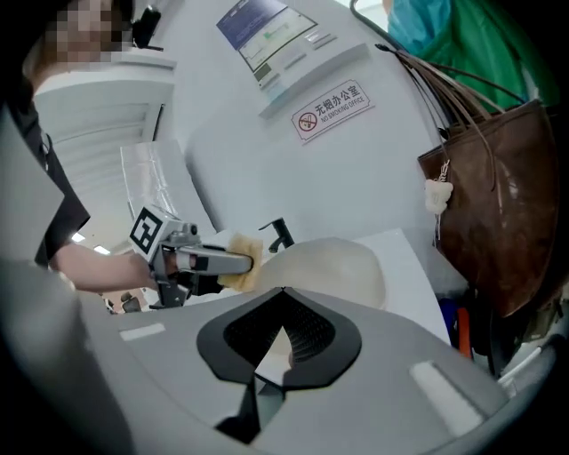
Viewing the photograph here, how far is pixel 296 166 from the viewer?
451 mm

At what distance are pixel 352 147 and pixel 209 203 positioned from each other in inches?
31.95

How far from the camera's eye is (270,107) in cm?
38.2

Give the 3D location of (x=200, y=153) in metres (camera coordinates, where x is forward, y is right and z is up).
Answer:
(0.677, -0.509, 0.426)

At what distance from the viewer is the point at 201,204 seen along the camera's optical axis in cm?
69.7

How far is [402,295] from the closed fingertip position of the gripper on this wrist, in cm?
23.2

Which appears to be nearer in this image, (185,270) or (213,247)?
(185,270)

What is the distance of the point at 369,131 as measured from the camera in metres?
0.30

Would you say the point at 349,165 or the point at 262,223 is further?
the point at 262,223

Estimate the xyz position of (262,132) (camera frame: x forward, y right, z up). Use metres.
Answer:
(0.462, -0.087, 0.355)

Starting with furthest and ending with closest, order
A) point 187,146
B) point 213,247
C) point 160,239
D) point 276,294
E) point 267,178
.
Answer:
point 187,146 → point 267,178 → point 213,247 → point 160,239 → point 276,294

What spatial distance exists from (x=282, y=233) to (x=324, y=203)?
0.580 ft

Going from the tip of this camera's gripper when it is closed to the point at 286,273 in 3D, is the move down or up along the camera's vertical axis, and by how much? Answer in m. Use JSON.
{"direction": "down", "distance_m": 0.079}

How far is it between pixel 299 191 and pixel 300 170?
0.251 feet

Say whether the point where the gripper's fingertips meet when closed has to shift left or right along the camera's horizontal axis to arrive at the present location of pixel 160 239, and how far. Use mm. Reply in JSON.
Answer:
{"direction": "left", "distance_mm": 155}

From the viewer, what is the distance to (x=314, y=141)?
1.284 ft

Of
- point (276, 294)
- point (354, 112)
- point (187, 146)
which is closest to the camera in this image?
point (276, 294)

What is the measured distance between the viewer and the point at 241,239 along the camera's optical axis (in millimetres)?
201

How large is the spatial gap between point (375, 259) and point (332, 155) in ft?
1.05

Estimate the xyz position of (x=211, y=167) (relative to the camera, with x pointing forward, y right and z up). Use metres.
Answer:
(0.666, -0.413, 0.316)

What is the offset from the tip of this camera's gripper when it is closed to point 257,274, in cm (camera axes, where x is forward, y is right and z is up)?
(7.6, -3.2, -1.9)

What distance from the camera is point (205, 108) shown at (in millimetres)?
544

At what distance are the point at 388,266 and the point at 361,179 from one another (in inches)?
10.09

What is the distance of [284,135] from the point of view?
0.43 metres

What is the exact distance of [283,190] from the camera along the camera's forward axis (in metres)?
0.51

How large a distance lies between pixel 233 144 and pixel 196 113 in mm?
440

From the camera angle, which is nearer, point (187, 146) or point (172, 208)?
point (172, 208)
